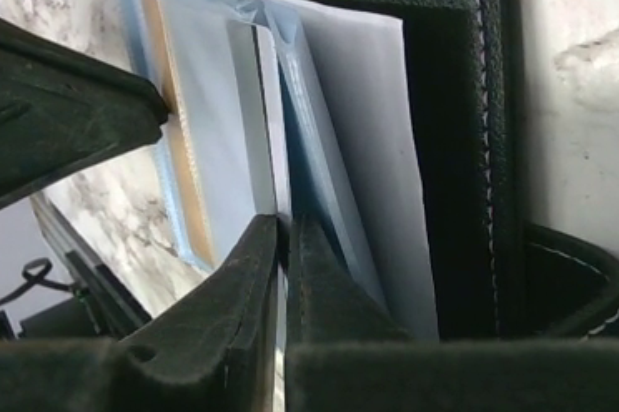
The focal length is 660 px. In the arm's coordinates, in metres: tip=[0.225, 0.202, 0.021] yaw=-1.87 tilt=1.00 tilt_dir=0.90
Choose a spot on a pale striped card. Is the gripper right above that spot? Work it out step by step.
Pale striped card: pixel (250, 113)
Spot straight below the gripper: (328, 210)
Gap right in the picture ~ -0.015 m
Gap up in the picture ~ 0.024 m
Picture right, in the arm's axes = (cos(yaw), sin(yaw)) = (cos(-1.87), sin(-1.87)) = (-0.295, -0.956)
Picture up, in the arm's axes = (-sin(yaw), cos(yaw)) = (0.956, -0.295)
Move = gap right * picture right + gap up * picture up = -0.015 * (-0.295, -0.956) + 0.024 * (0.956, -0.295) = (0.027, 0.007) m
Goal = tip + move = (0.225, 0.202) + (0.027, 0.007) = (0.252, 0.209) m
Distance to move = sqrt(0.027**2 + 0.007**2) = 0.028 m
Lined up (within 0.02 m)? 0.028 >= 0.02, so no
